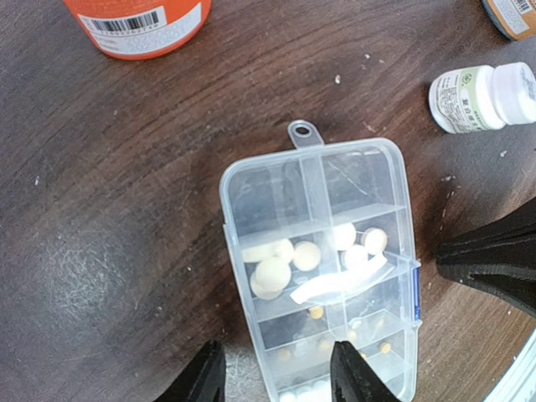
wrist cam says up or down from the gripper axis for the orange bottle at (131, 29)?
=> Up.
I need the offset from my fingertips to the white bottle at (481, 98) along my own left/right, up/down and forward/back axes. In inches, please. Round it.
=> 3 inches right, then 4 inches up, then 1 inch forward.
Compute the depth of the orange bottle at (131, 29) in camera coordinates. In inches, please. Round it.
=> 3 inches.
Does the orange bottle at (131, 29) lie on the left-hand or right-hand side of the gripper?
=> Left.
